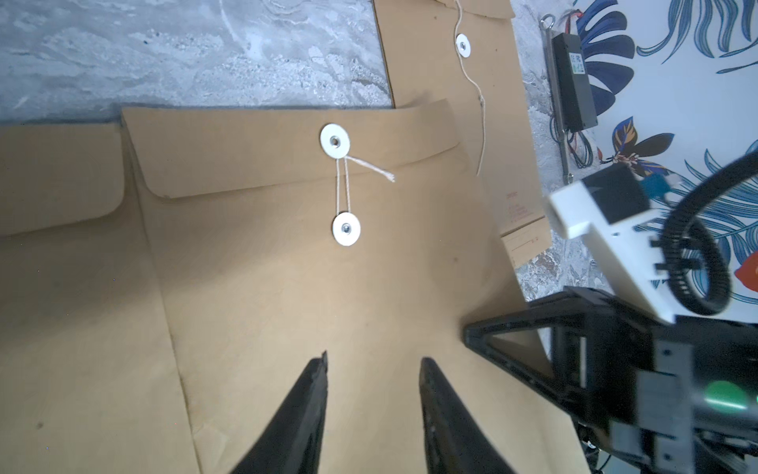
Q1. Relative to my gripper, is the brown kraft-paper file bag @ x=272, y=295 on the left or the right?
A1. left

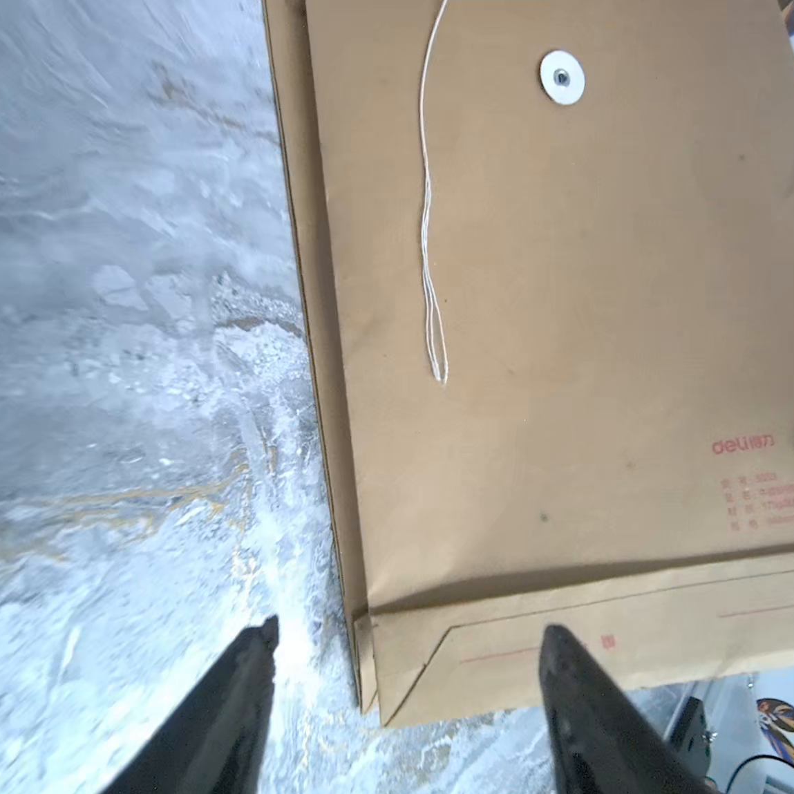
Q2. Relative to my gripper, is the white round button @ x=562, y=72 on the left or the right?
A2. right

